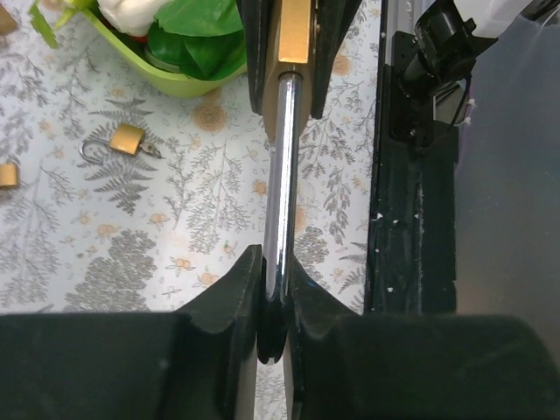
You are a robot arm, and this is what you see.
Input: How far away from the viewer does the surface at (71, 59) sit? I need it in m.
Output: The camera is 0.442 m from the surface at (71, 59).
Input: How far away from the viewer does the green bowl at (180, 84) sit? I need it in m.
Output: The camera is 0.390 m from the green bowl at (180, 84).
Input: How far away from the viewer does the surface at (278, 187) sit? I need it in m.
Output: The camera is 0.110 m from the surface at (278, 187).
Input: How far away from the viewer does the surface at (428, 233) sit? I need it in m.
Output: The camera is 0.474 m from the surface at (428, 233).
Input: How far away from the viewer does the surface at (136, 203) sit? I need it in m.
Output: The camera is 0.409 m from the surface at (136, 203).
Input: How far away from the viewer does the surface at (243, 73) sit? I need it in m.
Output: The camera is 0.487 m from the surface at (243, 73).
